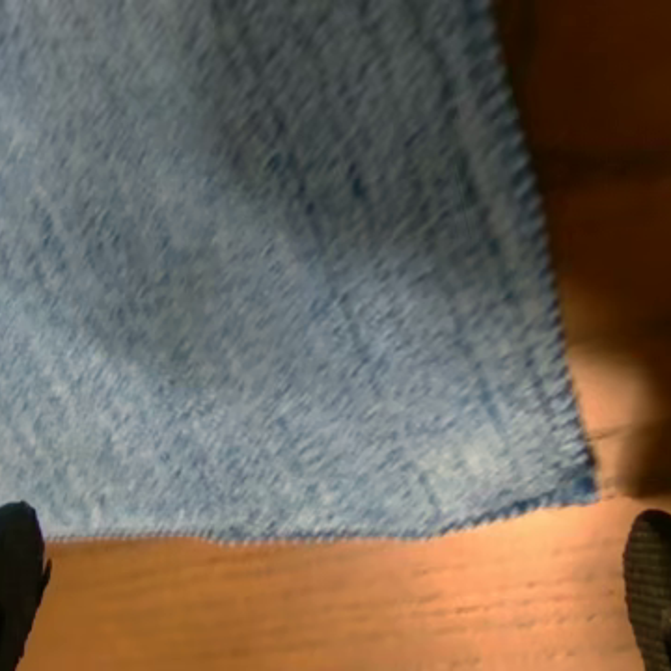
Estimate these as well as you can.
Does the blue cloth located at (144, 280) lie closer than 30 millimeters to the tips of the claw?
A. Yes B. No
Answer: B
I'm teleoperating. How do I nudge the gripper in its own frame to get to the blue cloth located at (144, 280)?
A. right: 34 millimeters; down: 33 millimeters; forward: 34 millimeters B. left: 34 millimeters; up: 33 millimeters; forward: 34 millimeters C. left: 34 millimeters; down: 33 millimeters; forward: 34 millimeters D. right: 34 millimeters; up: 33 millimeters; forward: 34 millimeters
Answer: B
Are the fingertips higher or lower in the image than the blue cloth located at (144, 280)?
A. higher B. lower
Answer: B
